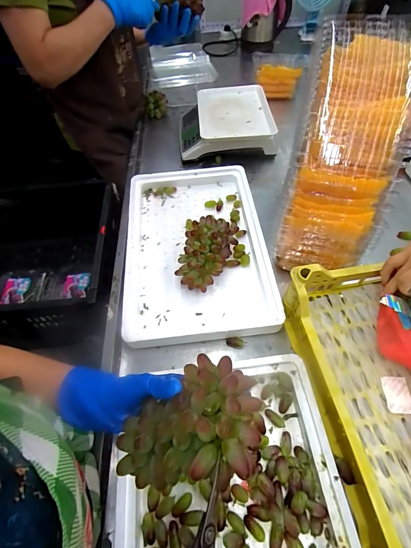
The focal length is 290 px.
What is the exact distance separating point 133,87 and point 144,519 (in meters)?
1.000

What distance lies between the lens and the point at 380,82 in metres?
0.437

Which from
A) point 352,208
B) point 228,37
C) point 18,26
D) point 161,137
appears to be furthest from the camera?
point 228,37

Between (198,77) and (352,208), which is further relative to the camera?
(198,77)

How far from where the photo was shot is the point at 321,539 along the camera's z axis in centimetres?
41.0

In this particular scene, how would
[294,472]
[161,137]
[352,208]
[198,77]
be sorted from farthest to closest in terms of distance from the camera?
[198,77] > [161,137] > [352,208] > [294,472]

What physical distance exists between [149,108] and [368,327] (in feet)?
3.113

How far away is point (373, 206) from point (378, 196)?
0.018 meters

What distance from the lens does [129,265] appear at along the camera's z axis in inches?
23.95

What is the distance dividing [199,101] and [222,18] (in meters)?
0.813

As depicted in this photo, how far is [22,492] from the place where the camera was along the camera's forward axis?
196 mm

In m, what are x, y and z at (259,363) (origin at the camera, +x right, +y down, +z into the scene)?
(0.090, 0.146, 0.498)

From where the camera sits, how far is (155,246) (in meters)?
0.672

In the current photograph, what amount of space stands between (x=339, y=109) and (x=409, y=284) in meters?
0.293

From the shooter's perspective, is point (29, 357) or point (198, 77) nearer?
point (29, 357)

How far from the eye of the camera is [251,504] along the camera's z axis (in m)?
0.426

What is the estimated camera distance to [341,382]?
0.472 metres

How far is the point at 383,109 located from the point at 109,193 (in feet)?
2.060

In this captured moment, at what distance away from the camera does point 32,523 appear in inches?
7.53

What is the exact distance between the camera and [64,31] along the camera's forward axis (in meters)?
0.613

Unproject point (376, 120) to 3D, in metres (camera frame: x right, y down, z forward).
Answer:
(0.270, -0.243, 0.438)

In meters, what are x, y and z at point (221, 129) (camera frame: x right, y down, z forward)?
(0.043, -0.404, 0.771)

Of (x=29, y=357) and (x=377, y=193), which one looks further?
(x=377, y=193)
